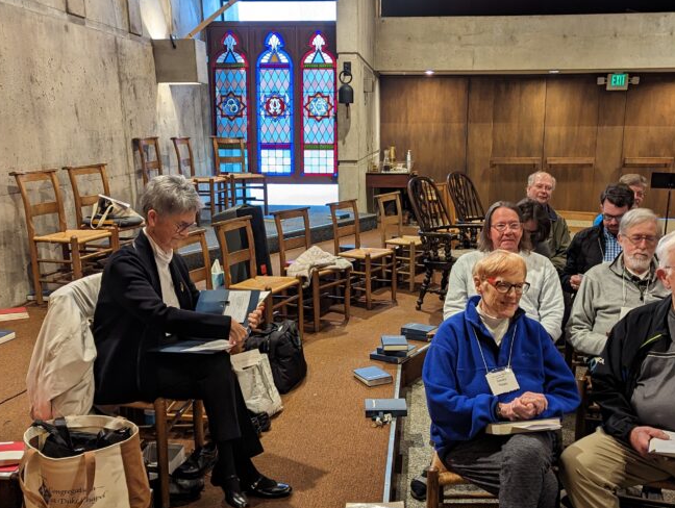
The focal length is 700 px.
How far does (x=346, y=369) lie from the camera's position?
439cm

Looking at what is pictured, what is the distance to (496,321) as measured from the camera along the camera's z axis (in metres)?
2.49

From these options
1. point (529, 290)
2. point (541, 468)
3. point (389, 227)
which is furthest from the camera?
point (389, 227)

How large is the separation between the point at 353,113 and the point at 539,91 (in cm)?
343

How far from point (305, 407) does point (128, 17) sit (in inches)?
213

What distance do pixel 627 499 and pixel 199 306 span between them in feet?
5.93

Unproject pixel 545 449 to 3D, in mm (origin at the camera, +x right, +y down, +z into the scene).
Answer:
(700, 657, 2273)

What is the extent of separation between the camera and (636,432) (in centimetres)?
225

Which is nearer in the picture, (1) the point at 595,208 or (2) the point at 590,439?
(2) the point at 590,439

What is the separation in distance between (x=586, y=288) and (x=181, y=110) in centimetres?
728

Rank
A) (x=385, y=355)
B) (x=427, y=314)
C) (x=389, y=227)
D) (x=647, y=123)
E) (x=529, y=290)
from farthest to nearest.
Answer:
1. (x=647, y=123)
2. (x=389, y=227)
3. (x=427, y=314)
4. (x=385, y=355)
5. (x=529, y=290)

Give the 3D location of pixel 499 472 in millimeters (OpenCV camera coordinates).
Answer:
(543, 731, 2265)

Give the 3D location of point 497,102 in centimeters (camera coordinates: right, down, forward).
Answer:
(240, -225, 1053)

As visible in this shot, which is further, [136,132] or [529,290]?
[136,132]

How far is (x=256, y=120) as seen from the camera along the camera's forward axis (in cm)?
1092

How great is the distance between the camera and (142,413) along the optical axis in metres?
3.18

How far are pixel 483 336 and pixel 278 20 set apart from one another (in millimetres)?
9241

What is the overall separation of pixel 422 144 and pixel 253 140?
258 centimetres

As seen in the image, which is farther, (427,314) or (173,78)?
(173,78)

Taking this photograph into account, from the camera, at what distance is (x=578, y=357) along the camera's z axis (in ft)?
12.1

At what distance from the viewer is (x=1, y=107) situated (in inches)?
214

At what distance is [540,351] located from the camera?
245 cm

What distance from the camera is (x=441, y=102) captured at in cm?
1055
